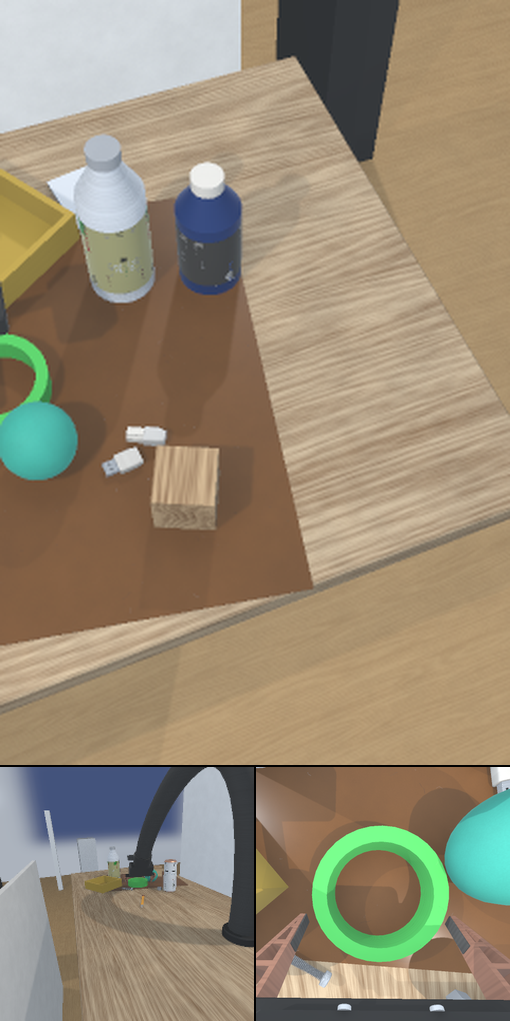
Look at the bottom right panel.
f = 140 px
[request] if the hand moves 10 cm straight ahead, does it still fall short of the USB stick seen at column 505, row 777
(yes/no)
[reply] No.
[request] gripper to the USB stick seen at column 505, row 777: go left or go right?
[reply] Right.
